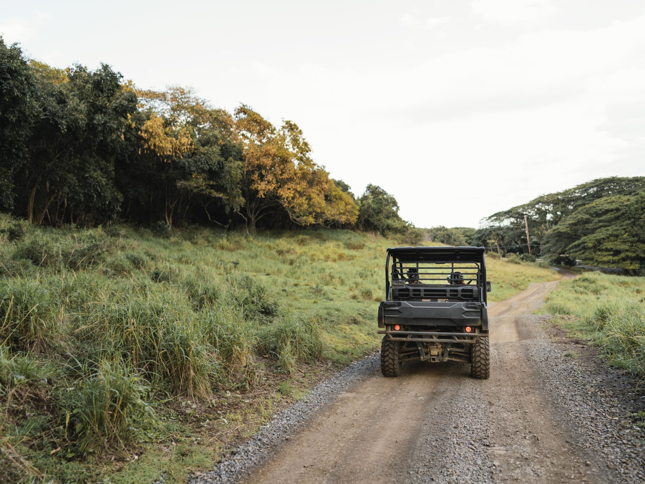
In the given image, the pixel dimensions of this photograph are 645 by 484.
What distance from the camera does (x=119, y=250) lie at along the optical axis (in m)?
12.5

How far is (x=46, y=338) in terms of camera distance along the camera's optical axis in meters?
4.66

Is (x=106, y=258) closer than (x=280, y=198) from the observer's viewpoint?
Yes

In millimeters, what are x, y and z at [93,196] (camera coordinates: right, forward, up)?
(-10145, 16357, 2038)

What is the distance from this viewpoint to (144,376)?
4.92 metres

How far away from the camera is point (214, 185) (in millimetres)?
22915

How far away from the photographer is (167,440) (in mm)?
4093

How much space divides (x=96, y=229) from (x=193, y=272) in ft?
22.6

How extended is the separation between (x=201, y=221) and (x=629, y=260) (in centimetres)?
4235

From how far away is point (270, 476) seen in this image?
142 inches

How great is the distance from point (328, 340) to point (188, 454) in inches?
208

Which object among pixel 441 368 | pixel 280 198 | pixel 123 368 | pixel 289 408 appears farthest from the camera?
pixel 280 198

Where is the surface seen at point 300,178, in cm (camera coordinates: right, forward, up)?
(-166, 2792, 478)

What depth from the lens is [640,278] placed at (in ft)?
105

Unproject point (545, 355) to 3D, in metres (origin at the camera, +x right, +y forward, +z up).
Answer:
(4.95, 8.21, -2.52)

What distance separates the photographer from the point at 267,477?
361 centimetres

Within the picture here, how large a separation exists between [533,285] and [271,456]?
32.0m

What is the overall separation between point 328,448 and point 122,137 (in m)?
16.8

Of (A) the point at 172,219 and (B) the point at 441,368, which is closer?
(B) the point at 441,368

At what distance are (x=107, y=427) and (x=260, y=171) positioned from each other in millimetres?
23878

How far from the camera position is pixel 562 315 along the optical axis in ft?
45.6

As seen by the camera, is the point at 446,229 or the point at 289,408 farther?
the point at 446,229

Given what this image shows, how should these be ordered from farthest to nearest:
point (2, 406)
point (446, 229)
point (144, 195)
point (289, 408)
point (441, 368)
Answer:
point (446, 229) > point (144, 195) > point (441, 368) > point (289, 408) > point (2, 406)
